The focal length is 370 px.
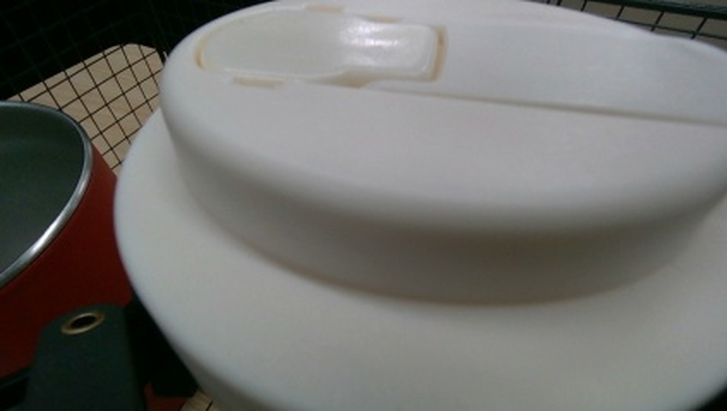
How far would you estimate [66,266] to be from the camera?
0.288ft

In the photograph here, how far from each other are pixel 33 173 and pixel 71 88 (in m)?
0.363

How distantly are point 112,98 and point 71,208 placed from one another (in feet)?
1.258

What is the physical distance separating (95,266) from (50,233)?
0.017m

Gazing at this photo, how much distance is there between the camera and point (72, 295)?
0.092 metres

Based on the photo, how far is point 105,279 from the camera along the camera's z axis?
10.1 centimetres

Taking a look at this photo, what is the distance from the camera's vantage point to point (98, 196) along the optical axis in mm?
97

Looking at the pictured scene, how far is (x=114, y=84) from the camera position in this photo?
0.412 metres

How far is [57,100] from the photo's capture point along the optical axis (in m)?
0.394

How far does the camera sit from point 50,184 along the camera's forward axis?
0.444 feet

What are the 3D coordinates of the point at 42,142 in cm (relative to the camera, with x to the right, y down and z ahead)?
(-10.8, -2.1, 12.5)

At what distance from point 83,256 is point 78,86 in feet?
1.401

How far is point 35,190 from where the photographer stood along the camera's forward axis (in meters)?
0.136

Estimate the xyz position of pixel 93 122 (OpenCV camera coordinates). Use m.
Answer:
(-0.267, -0.082, 0.367)

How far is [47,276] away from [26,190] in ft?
0.246

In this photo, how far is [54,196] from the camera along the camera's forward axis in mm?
138

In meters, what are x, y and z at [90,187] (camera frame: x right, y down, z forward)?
(-0.069, -0.004, 0.094)
